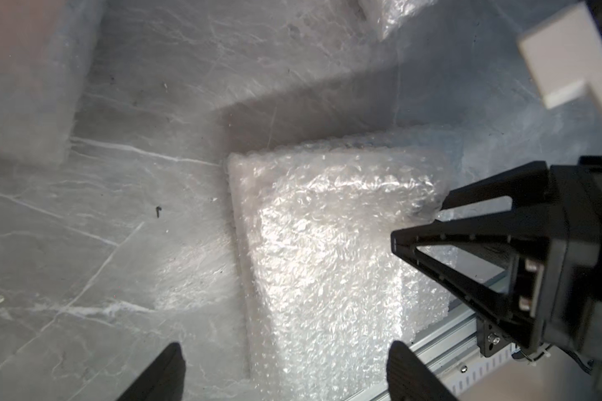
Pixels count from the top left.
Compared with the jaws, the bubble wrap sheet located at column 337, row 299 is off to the right.
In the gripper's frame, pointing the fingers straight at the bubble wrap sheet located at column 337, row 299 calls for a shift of 3.4 centimetres right and 5.7 centimetres down.
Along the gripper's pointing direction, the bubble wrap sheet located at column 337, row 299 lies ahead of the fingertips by 8.1 centimetres.
